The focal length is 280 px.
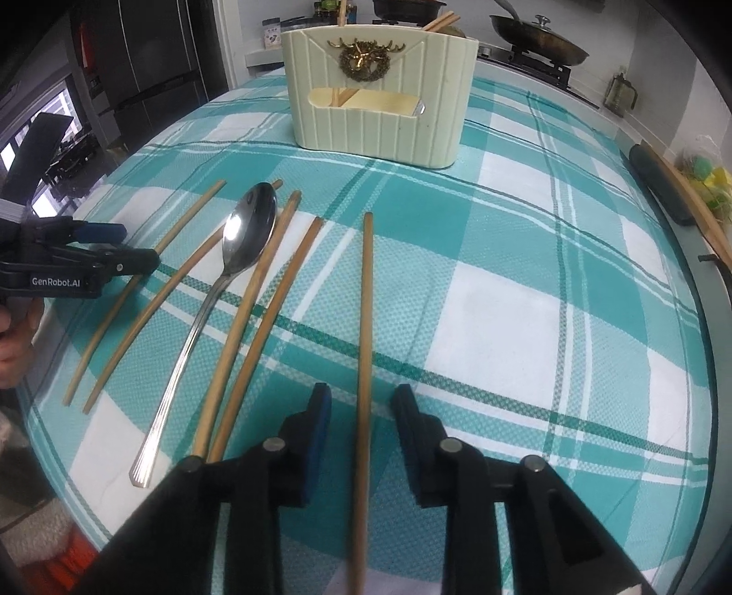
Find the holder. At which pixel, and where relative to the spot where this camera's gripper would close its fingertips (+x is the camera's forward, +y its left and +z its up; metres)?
(379,114), offset (0.053, -0.014, 0.197)

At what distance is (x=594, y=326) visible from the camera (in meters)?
0.141

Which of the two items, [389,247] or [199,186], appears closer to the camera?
[389,247]

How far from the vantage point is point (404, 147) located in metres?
0.203

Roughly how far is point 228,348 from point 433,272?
0.122m

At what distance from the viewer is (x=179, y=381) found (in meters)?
0.126

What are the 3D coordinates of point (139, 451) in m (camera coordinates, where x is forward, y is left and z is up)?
(0.105, 0.121, -0.073)

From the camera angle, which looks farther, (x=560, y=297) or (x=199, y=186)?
(x=199, y=186)

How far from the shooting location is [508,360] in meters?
0.133

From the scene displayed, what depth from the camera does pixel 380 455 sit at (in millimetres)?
113

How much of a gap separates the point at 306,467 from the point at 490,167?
0.914 ft

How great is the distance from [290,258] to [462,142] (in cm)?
23.2

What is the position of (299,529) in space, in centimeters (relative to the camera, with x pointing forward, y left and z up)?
(9.5, 2.7, -9.3)

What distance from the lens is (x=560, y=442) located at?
0.109 meters

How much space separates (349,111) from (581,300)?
0.229m

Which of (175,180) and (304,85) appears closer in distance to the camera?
(304,85)

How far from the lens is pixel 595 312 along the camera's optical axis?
146 mm

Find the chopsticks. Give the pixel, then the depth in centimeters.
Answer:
(366,330), 14.2 centimeters

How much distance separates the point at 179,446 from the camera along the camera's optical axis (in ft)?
0.358
